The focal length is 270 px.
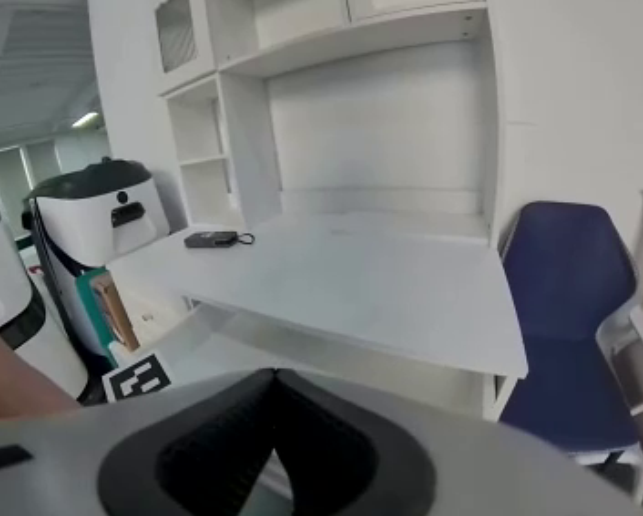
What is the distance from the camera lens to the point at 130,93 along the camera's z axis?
1142 mm

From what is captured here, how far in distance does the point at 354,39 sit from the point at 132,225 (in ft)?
3.581

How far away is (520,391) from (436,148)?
0.691 m

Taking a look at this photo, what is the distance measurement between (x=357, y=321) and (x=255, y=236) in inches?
19.38

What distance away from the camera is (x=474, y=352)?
0.339 m

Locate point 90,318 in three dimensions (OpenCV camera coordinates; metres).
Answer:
(-0.847, 0.242, 0.803)

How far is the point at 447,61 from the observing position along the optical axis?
635 millimetres

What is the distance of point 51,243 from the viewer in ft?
2.729

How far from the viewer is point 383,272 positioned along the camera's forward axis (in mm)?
555

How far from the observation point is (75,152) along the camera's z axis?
4.255 m

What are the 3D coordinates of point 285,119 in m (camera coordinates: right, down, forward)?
(-0.120, -0.491, 0.897)

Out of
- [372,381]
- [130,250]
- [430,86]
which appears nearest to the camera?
[372,381]

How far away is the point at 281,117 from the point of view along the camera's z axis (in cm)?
90.0

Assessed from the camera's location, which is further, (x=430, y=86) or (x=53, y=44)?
(x=53, y=44)

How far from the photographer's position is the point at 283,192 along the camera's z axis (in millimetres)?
1028

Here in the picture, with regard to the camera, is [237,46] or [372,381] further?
[237,46]

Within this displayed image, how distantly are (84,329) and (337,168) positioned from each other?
128.8cm

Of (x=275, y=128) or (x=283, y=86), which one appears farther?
(x=275, y=128)

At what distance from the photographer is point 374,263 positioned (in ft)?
1.942

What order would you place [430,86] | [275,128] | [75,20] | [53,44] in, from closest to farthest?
[430,86]
[275,128]
[75,20]
[53,44]

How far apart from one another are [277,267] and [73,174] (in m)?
0.995

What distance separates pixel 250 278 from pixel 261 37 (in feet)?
2.764

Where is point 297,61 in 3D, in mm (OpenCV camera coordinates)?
(-56, -592, 712)
